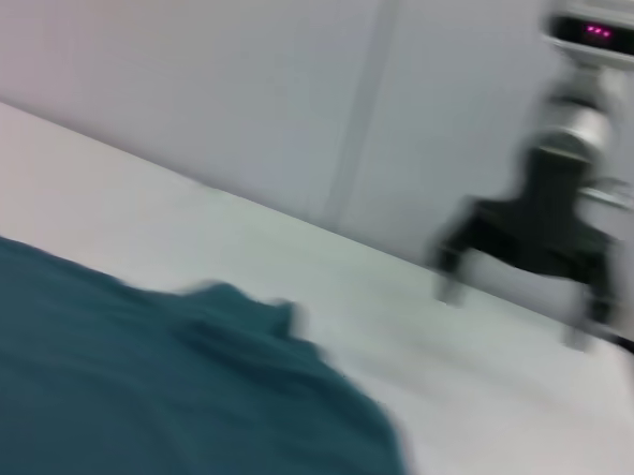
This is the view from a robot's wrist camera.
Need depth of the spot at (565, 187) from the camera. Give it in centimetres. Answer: 42.5 centimetres.
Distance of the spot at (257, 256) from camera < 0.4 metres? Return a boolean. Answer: False
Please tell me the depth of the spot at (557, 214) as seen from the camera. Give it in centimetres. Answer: 43.7 centimetres.
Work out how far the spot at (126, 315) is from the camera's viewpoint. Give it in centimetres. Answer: 55.3 centimetres.
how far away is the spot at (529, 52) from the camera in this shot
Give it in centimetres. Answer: 79.3 centimetres.
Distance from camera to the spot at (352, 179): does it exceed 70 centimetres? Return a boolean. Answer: True
